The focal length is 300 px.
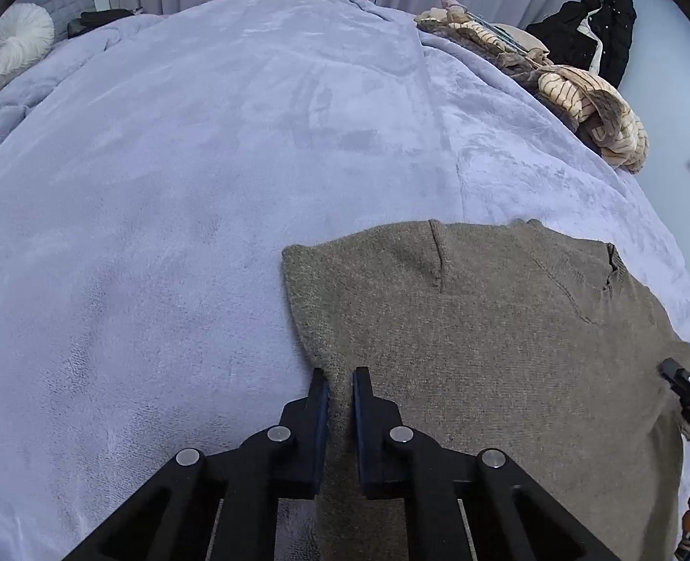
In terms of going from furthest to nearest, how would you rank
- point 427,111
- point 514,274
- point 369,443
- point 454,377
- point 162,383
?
point 427,111 > point 514,274 > point 454,377 > point 162,383 > point 369,443

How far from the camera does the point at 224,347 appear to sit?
0.396ft

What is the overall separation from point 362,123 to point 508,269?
0.164 m

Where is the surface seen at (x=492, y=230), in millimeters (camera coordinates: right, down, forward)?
(107, -38, 194)

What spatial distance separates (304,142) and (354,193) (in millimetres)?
57

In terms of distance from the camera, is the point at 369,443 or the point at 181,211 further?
the point at 181,211

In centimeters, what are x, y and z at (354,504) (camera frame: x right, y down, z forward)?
(0.4, 8.7, 9.2)

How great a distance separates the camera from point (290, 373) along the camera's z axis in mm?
124

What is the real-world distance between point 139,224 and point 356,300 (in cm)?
12.6

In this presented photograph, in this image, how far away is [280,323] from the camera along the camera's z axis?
13.4 cm

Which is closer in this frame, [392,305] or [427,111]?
[392,305]

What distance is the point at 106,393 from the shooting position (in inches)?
3.59

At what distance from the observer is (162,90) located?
0.615ft

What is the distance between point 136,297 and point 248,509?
113 millimetres

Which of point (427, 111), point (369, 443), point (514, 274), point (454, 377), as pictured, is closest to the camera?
point (369, 443)

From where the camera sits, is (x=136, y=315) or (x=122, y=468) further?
(x=136, y=315)

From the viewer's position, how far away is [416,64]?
1.182ft

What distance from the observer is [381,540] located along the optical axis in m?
0.085

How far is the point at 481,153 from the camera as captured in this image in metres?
0.249

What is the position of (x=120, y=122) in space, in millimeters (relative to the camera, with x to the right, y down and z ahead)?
(-179, -132, 161)

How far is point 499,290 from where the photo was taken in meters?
0.164

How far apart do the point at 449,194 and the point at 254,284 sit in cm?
15.6
